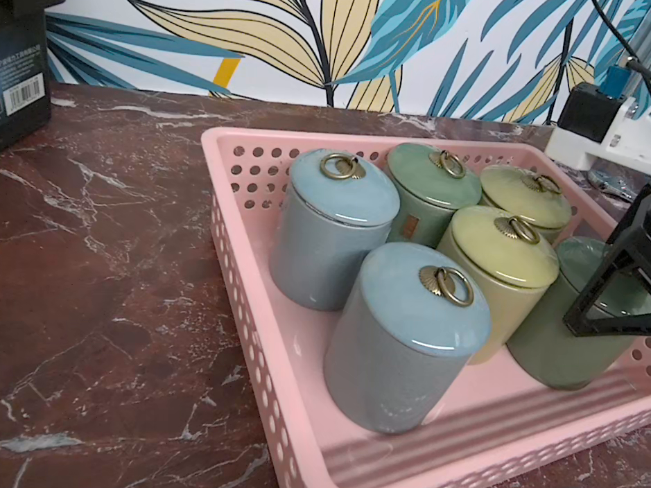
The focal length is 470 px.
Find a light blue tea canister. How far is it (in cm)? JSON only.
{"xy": [342, 201], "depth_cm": 30.3}
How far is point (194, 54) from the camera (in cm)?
53.5
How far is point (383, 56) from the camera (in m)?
0.634
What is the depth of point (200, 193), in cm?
41.3
